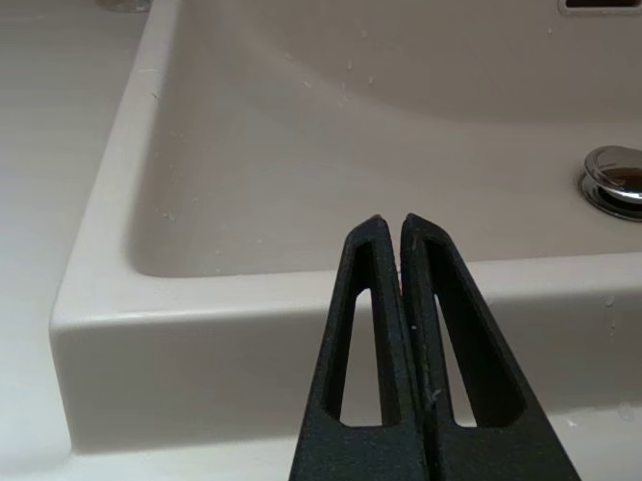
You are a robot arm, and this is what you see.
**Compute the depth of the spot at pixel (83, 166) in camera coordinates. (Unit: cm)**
32.1

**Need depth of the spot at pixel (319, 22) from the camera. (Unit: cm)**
45.1

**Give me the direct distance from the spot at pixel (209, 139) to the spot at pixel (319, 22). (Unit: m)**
0.182

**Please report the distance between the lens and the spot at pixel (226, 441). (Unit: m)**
0.192

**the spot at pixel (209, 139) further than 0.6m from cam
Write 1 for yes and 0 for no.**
0

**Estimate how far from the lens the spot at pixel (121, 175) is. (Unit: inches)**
8.1

